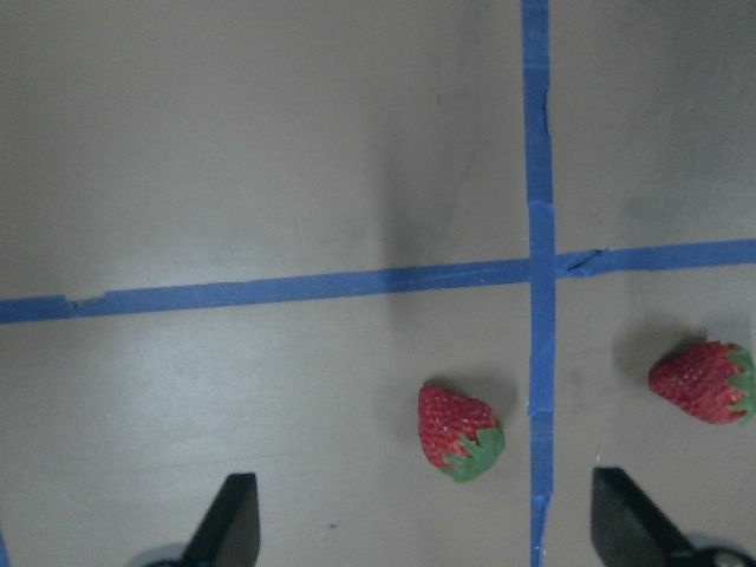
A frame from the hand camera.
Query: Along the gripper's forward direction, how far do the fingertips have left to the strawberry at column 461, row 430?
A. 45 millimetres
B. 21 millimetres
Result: A. 45 millimetres
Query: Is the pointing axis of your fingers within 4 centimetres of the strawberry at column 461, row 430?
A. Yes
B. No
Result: A. Yes
